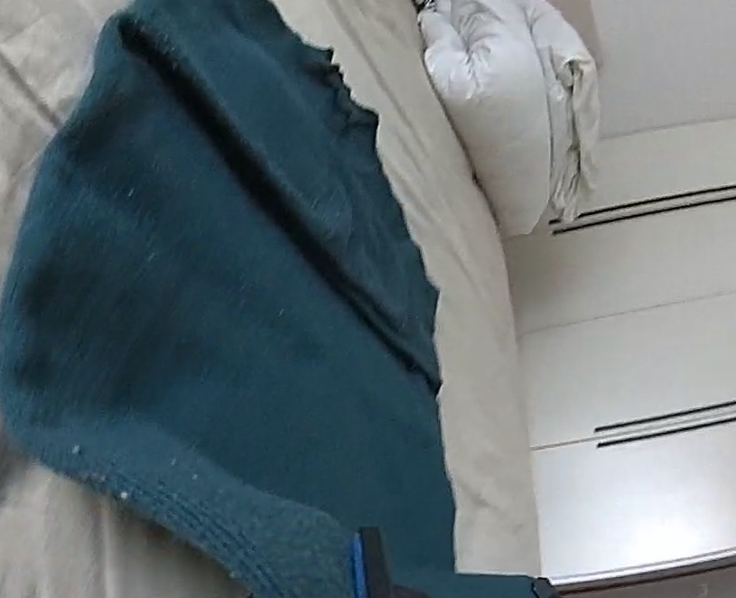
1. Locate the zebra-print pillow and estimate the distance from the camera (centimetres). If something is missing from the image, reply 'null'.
null
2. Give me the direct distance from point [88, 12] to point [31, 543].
Point [88, 12] and point [31, 543] sit about 23.6 cm from each other.
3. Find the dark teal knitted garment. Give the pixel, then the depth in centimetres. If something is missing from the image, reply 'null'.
[228, 280], 28.1 cm
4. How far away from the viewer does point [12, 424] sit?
The depth of point [12, 424] is 14.7 cm.
